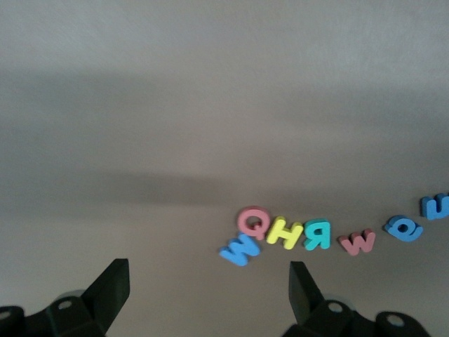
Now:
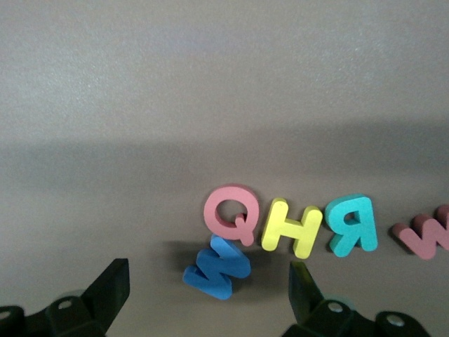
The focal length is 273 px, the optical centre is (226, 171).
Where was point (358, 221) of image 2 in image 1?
[321, 233]
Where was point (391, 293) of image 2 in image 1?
[333, 270]
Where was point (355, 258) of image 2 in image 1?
[316, 251]
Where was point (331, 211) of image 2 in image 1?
[307, 227]
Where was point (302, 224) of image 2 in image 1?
[290, 231]
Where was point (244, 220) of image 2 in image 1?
[260, 226]
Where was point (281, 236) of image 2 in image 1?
[279, 237]
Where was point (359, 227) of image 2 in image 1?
[321, 237]
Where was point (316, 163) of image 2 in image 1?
[303, 200]
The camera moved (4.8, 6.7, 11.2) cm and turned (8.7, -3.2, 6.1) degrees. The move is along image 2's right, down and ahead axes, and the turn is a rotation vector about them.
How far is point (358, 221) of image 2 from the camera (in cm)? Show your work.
Match in image 1: (321, 233)
Lens distortion: small
With the camera's turn undone = (321, 233) rotated by (-8.7, 3.2, -6.1) degrees = (352, 268)
Parallax in y = 268 − 221 = 47 px
Pixels from centre = 268 − 171 = 97 px
Depth = (focal length × move down − pixels from centre × move ahead) / parallax = (273 × 6.7 − 97 × 11.2) / 47 = (1829.1 − 1086.4) / 47 = 742.7 / 47 = 15.8 cm
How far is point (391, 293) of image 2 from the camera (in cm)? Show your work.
Match in image 1: (333, 270)
Lens distortion: small
With the camera's turn undone = (333, 270) rotated by (-8.7, 3.2, -6.1) degrees = (372, 309)
Parallax in x = 372 − 391 = -19 px
Pixels from centre = 372 − 226 = 146 px
Depth = (focal length × move right − pixels from centre × move ahead) / parallax = (273 × 4.8 − 146 × 11.2) / (-19) = (1310.4 − 1635.2) / (-19) = -324.8 / (-19) = 17.1 cm
